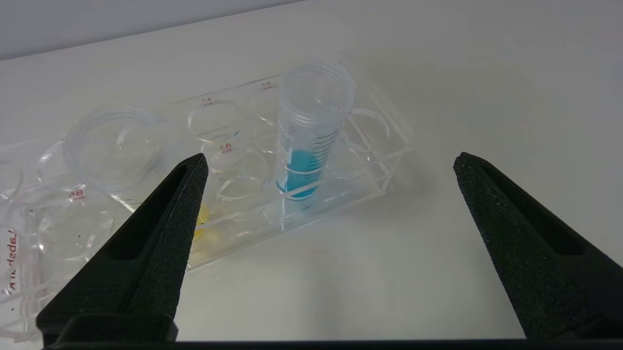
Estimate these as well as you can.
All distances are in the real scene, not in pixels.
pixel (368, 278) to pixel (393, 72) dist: 213 mm
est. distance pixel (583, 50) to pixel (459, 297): 359 mm
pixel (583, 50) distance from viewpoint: 370 mm
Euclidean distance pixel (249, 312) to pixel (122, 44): 286 mm
